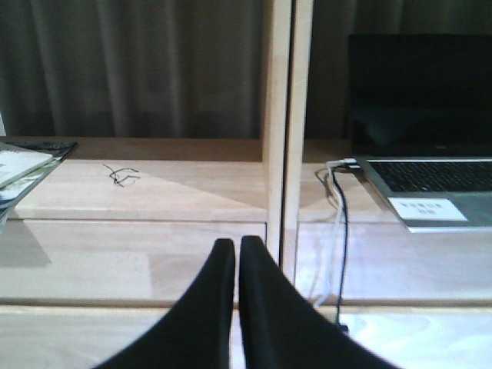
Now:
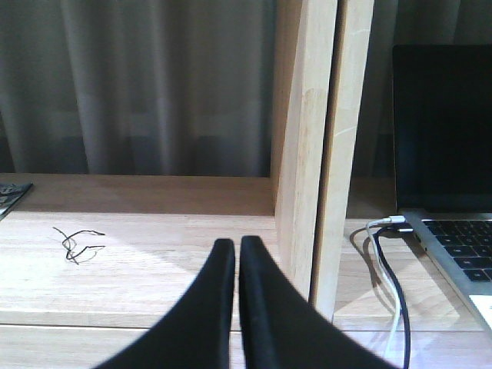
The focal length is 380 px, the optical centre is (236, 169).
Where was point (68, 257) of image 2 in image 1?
[116, 183]
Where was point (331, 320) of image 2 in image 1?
[296, 214]
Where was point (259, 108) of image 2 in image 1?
[251, 87]
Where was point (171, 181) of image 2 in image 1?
[182, 142]
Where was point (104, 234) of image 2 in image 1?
[138, 171]
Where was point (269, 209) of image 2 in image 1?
[258, 157]
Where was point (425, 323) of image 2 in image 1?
[359, 216]
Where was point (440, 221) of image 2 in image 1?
[380, 161]
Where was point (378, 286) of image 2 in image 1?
[330, 196]
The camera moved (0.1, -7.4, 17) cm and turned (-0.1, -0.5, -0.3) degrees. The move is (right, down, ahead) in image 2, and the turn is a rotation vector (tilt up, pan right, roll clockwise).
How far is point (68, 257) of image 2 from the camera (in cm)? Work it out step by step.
Match in image 1: (116, 183)
Lens distortion: small
Corrected for the turn = (116, 183) rotated by (0.1, 0.5, 0.3) degrees = (120, 182)
Disparity in y = 182 - 257 = -75 px
Pixels from centre = 182 - 169 = 13 px
Depth = (focal length * move down - pixels from centre * move ahead) / disparity = (380 * (-7.4) - 13 * 17) / (-75) = (-2812 - 221) / (-75) = -3033 / (-75) = 40.4 cm
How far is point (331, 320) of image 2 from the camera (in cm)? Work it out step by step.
Match in image 1: (296, 214)
Lens distortion: small
Corrected for the turn = (296, 214) rotated by (0.1, 0.5, 0.3) degrees = (299, 214)
Disparity in y = 214 - 320 = -106 px
Pixels from centre = 214 - 169 = 45 px
Depth = (focal length * move down - pixels from centre * move ahead) / disparity = (380 * (-7.4) - 45 * 17) / (-106) = (-2812 - 765) / (-106) = -3577 / (-106) = 33.7 cm
